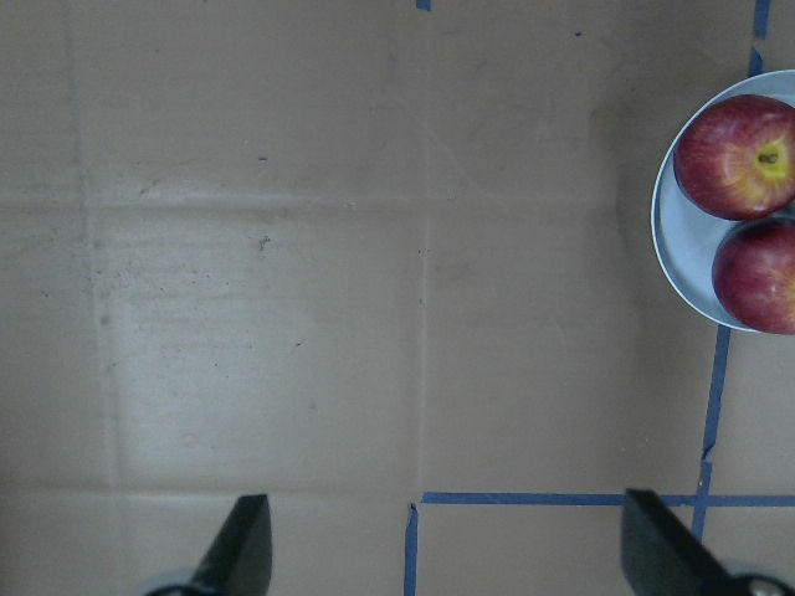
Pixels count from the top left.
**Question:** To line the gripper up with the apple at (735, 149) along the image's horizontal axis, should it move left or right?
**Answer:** right

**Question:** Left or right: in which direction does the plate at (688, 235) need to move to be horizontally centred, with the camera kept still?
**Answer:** left

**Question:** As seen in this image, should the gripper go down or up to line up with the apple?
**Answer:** up

